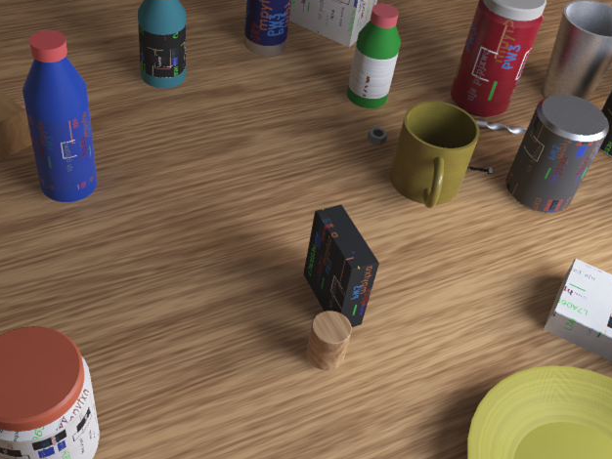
The camera is separated from the box at (603, 314) by 70.3 cm.
The jar at (498, 47) is at a depth of 85.8 cm.
Relative to the camera, the spot at (406, 436) sits at a depth of 62.8 cm.
The spot at (92, 166) and the cup at (585, 49) are 57.8 cm apart.
Measured from the camera, the cup at (585, 49) is 89.4 cm away.
The camera is separated from the spot at (92, 166) by 75.2 cm.
